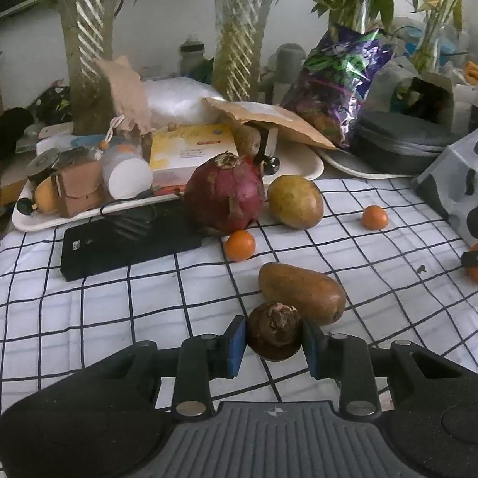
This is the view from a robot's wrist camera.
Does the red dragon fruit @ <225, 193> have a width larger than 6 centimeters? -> Yes.
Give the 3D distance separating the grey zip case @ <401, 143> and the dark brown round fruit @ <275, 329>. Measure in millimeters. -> 349
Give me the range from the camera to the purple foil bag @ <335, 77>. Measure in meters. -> 0.358
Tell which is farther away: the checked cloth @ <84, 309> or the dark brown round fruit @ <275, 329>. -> checked cloth
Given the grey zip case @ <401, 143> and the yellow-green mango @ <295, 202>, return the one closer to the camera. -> yellow-green mango
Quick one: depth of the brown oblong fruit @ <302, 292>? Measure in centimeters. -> 21.1
